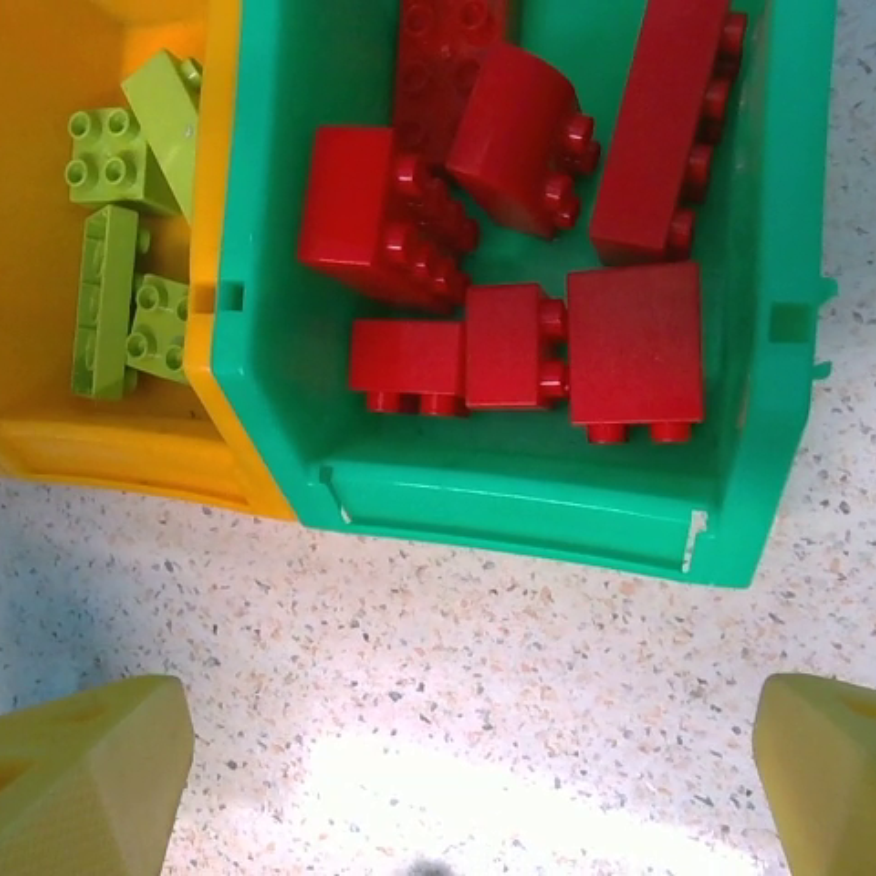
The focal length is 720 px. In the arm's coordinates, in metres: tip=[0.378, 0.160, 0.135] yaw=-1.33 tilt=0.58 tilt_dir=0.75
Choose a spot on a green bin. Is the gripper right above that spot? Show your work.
Green bin: pixel (513, 513)
Where the gripper would land: (600, 577)
Error right in the picture: about -0.014 m
Error up in the picture: about 0.021 m
Picture right, in the arm's axes = (cos(yaw), sin(yaw)) = (cos(-1.33), sin(-1.33)) = (0.238, -0.971)
Picture up, in the arm's axes = (-sin(yaw), cos(yaw)) = (0.971, 0.238)
Move = error right * picture right + error up * picture up = -0.014 * (0.238, -0.971) + 0.021 * (0.971, 0.238) = (0.017, 0.019) m
Goal = tip + move = (0.378, 0.160) + (0.017, 0.019) = (0.395, 0.179) m
Distance to move = sqrt(0.017^2 + 0.019^2) = 0.025 m
Lined up (within 0.02 m)? 0.025 >= 0.02, so no
